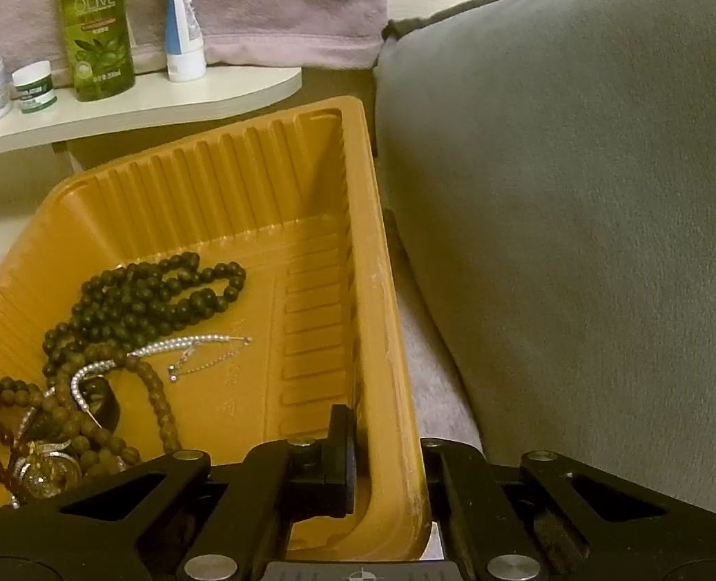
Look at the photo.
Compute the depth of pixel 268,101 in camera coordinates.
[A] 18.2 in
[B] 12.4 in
[B]

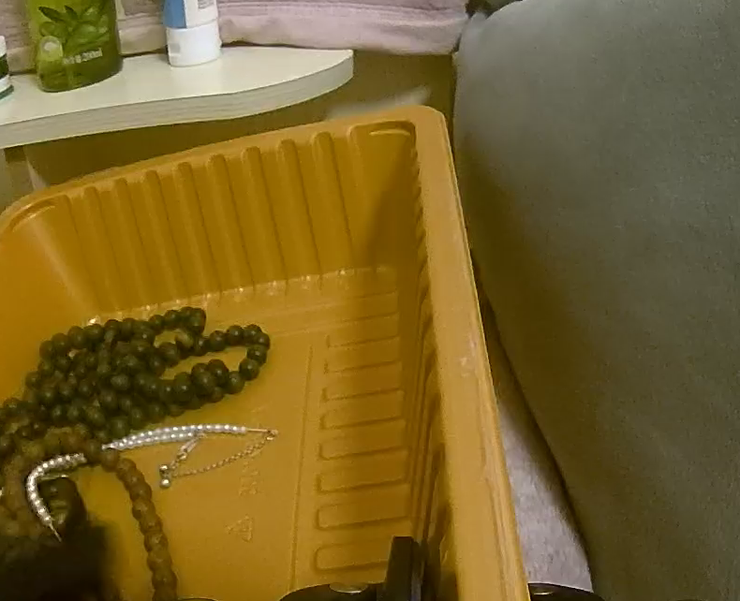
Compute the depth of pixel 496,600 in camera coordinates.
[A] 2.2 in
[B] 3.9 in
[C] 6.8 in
[B]

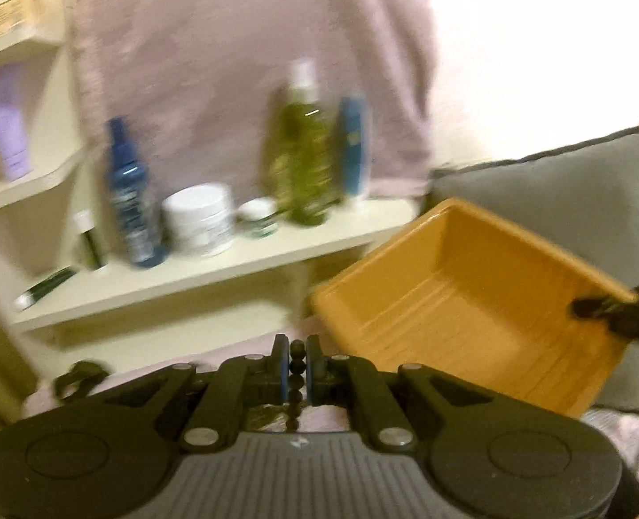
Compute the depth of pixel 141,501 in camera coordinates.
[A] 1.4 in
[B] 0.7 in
[A]

